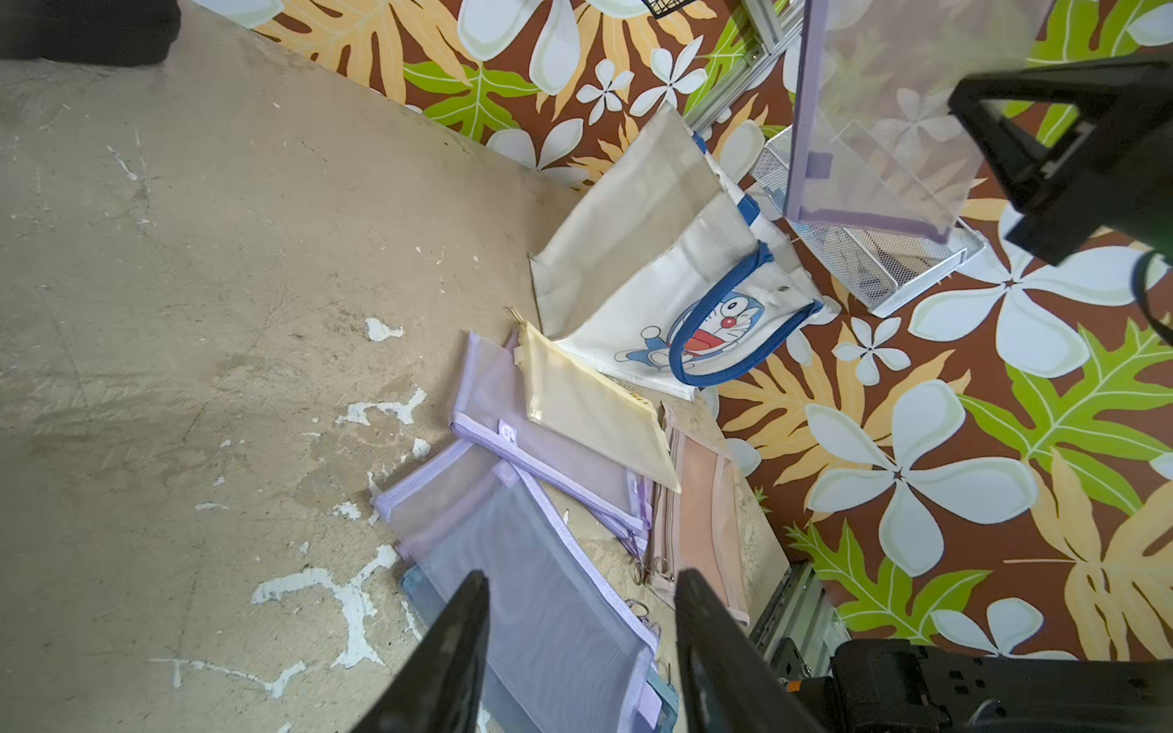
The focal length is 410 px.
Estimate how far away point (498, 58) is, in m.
0.541
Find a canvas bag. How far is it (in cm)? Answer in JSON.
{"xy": [674, 291], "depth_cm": 43.8}
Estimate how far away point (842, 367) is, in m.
0.650
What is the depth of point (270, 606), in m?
0.206
